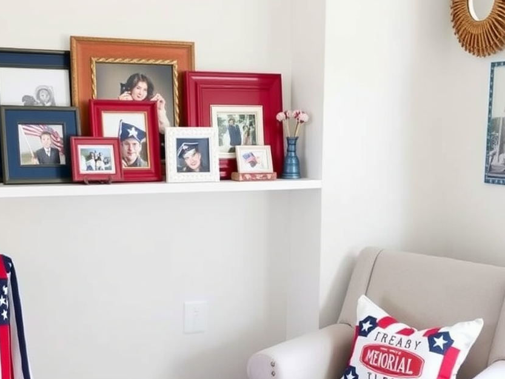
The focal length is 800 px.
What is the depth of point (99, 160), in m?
2.684
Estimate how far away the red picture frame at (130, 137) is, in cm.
280.5
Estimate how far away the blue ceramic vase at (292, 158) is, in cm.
302.9
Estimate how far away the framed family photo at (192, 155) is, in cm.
284.0
